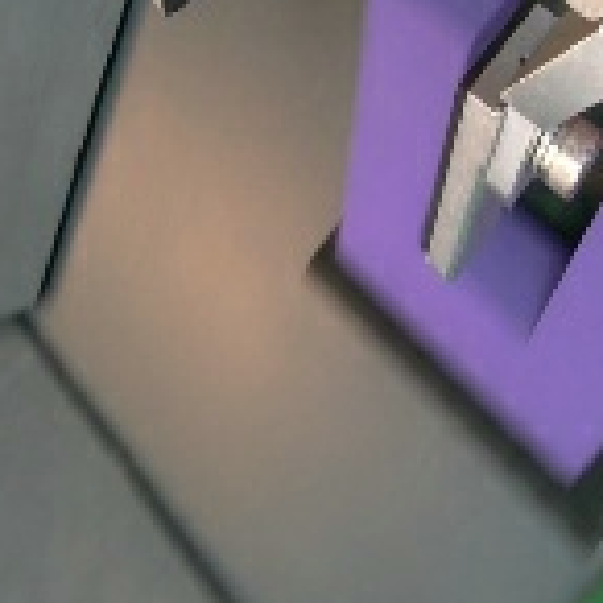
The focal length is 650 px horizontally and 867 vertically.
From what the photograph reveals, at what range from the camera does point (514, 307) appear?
0.20 m

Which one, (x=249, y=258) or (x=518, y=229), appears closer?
(x=518, y=229)

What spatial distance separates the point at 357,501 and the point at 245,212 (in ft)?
0.36

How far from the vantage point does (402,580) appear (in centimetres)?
28.8

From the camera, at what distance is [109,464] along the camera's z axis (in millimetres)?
352

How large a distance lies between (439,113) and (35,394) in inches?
11.11

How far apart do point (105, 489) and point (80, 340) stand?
0.211ft

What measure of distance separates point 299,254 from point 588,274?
14.5cm

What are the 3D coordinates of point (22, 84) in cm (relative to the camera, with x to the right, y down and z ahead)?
(-14.2, -8.3, 31.7)

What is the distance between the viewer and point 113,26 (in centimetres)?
31.3

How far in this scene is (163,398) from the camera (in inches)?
13.39

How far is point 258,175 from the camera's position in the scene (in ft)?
0.97

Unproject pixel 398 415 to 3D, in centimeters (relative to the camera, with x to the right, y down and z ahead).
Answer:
(4.1, 3.5, 27.8)

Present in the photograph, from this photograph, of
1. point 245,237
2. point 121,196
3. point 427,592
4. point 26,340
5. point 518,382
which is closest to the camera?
point 518,382

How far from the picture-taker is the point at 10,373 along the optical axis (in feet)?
1.22

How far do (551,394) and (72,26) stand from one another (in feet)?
0.82

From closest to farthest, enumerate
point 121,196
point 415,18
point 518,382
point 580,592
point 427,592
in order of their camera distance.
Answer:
point 415,18 < point 518,382 < point 580,592 < point 427,592 < point 121,196

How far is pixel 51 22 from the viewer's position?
1.006 ft

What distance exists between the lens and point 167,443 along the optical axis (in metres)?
0.34

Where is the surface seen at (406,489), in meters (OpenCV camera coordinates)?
(0.044, 0.059, 0.281)

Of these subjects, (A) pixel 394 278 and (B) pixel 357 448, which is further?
(B) pixel 357 448

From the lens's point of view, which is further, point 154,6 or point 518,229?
point 154,6

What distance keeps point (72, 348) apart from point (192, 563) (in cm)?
11.4
